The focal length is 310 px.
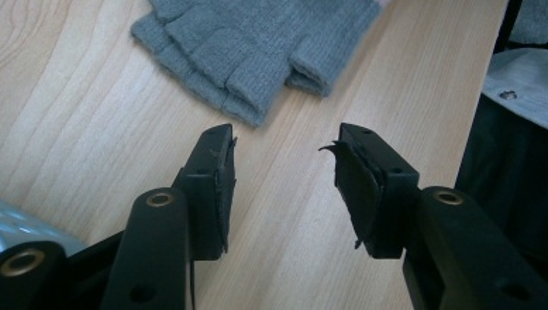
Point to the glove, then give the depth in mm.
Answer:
[250, 34], 184 mm

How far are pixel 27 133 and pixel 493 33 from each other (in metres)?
0.317

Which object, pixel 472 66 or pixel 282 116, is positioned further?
pixel 472 66

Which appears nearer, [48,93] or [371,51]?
[48,93]

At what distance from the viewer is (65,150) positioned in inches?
6.02

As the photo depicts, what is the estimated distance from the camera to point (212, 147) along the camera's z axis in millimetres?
96

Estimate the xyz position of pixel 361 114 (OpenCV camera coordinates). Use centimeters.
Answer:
(5.5, -2.5, 19.4)

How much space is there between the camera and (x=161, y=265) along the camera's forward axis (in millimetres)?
56

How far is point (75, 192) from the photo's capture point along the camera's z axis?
5.88 inches

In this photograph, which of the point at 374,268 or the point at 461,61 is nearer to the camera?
the point at 374,268

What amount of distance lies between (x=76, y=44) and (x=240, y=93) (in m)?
0.096

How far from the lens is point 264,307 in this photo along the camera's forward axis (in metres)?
0.156

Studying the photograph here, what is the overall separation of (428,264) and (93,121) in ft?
0.538

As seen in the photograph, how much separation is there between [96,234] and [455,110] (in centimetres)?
23.1

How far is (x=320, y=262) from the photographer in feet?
0.549

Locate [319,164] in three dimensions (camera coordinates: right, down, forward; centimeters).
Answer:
(2.6, 0.5, 18.0)

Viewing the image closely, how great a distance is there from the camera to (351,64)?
202 millimetres

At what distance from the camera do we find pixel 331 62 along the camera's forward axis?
17.1cm
